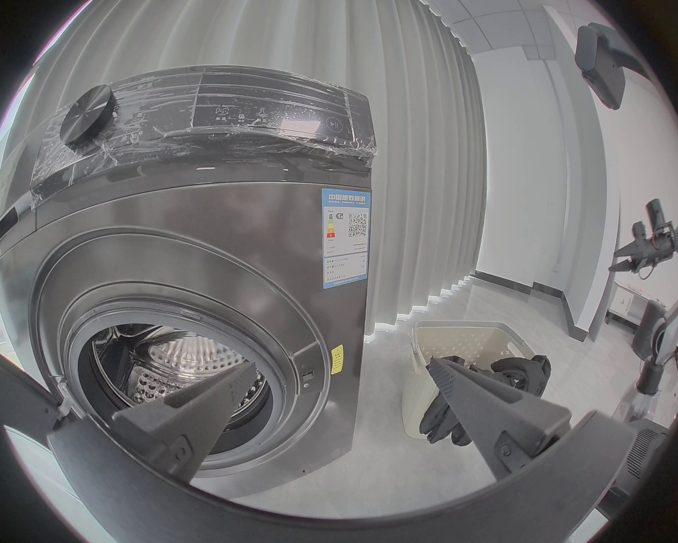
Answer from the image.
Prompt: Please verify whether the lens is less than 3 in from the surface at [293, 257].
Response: No.

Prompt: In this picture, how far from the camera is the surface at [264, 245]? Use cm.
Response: I'd say 16 cm.

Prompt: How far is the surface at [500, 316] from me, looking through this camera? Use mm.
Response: About 1128 mm from the camera.

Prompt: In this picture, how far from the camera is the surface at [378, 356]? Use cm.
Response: Roughly 88 cm.

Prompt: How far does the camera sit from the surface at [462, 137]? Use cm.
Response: Roughly 110 cm.

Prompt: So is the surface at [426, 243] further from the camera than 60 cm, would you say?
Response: Yes.

